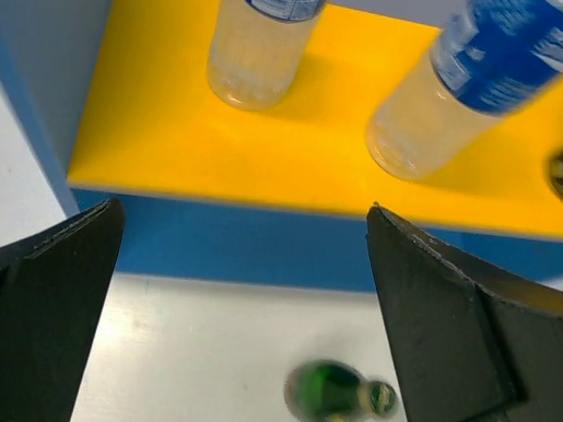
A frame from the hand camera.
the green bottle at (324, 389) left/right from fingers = Right 7 centimeters.
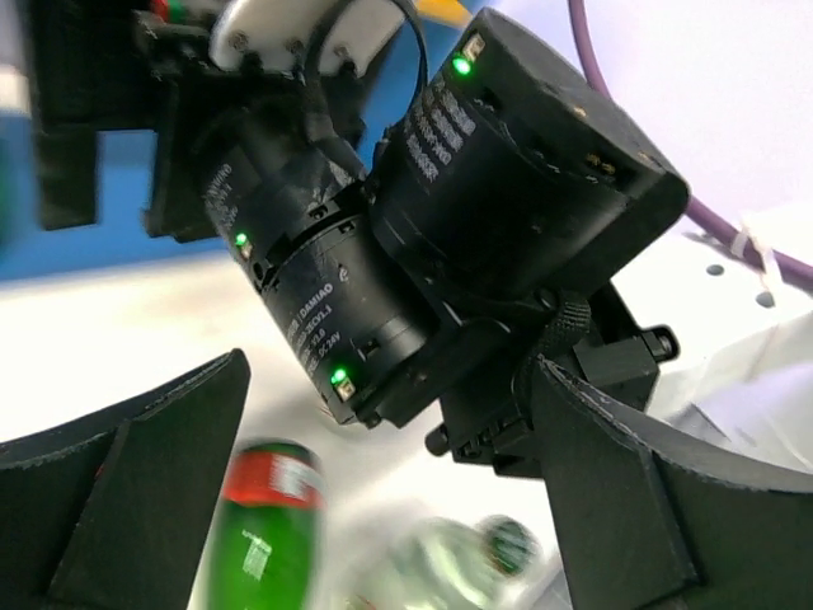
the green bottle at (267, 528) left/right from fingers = Left 7 centimeters.
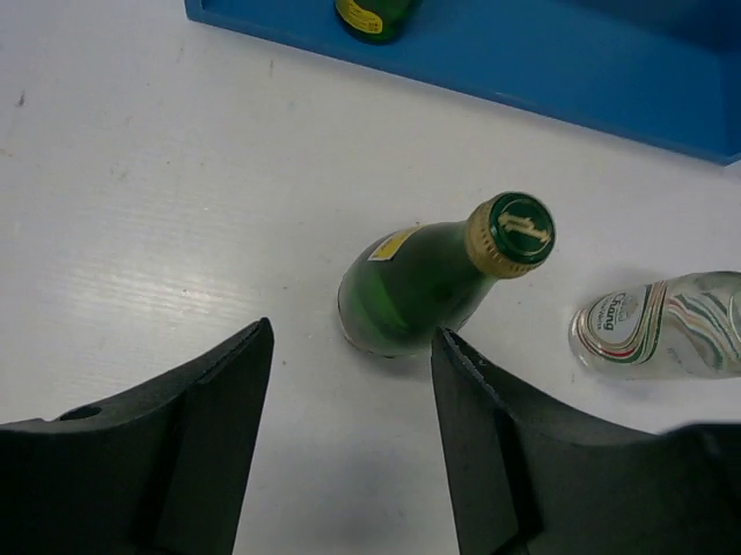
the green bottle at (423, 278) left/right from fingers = Right 3 centimeters.
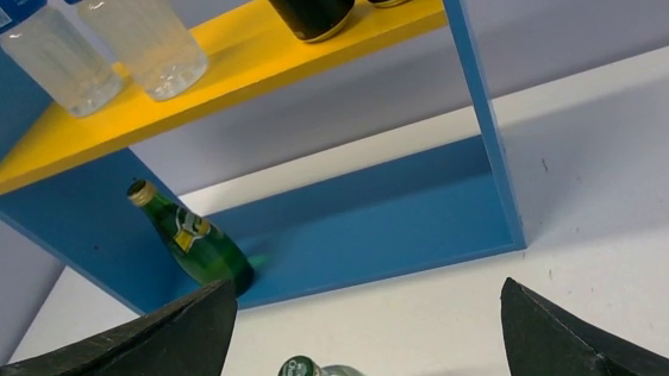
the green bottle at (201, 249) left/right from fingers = Left 21 centimeters.
